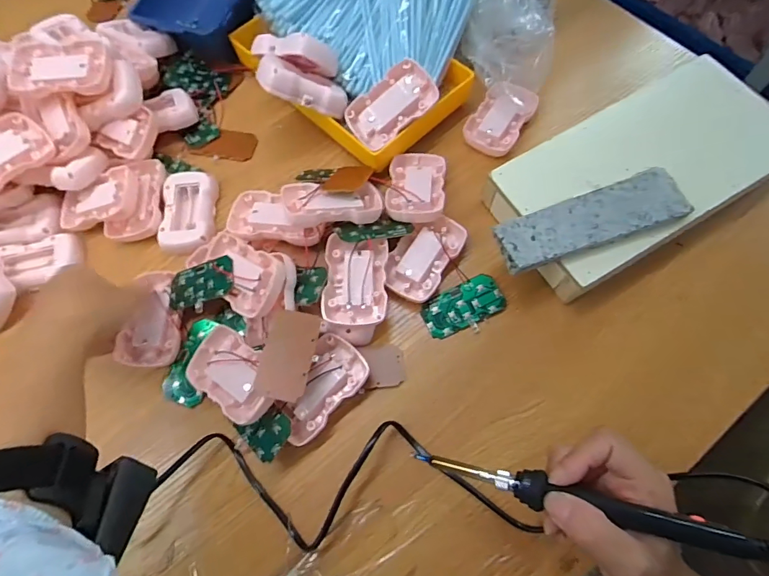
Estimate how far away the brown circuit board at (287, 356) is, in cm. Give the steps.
Opposite edges: (298, 311), (274, 399)
Physical size ~ 7.3 cm
Size in pixels = sqrt((298 - 274)**2 + (399 - 311)**2) = 91 px
Focal length ~ 440 px
Distance from the camera = focal length * physical size / size in pixels = 440 * 7.3 / 91 = 35.3 cm
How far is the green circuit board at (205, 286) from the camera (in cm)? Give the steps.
Opposite edges: (169, 297), (233, 275)
Physical size ~ 6.0 cm
Size in pixels = sqrt((233 - 169)**2 + (297 - 275)**2) = 68 px
Distance from the camera = focal length * physical size / size in pixels = 440 * 6.0 / 68 = 38.8 cm
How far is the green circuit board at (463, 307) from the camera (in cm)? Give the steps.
Opposite edges: (426, 326), (501, 290)
Physical size ~ 7.6 cm
Size in pixels = sqrt((501 - 426)**2 + (326 - 290)**2) = 83 px
Distance from the camera = focal length * physical size / size in pixels = 440 * 7.6 / 83 = 40.3 cm
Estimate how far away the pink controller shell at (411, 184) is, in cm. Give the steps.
Opposite edges: (415, 153), (415, 224)
Physical size ~ 7.0 cm
Size in pixels = 224 - 153 = 71 px
Distance from the camera = focal length * physical size / size in pixels = 440 * 7.0 / 71 = 43.4 cm
